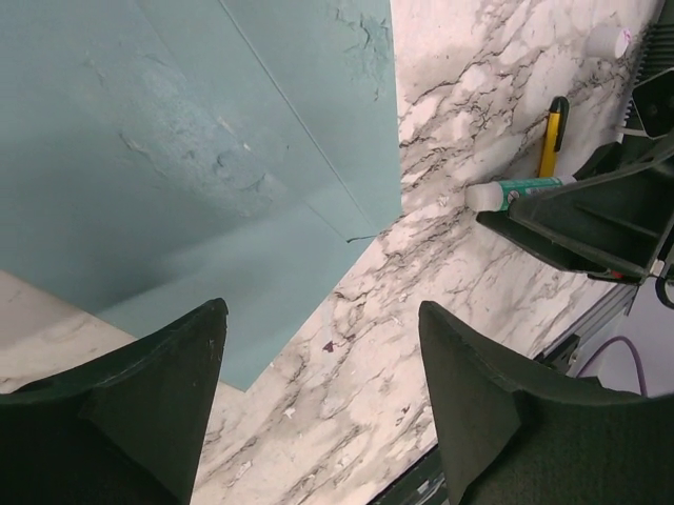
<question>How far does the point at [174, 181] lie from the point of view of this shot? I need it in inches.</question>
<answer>6.0 in</answer>
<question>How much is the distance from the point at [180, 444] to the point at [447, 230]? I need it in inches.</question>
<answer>8.5 in</answer>
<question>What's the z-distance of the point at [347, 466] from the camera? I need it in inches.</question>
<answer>12.6 in</answer>
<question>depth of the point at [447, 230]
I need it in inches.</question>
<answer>10.9 in</answer>
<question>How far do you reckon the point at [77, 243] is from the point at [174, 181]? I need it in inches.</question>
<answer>1.5 in</answer>
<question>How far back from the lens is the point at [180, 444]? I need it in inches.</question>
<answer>4.2 in</answer>
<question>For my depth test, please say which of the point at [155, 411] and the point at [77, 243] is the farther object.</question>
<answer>the point at [77, 243]</answer>
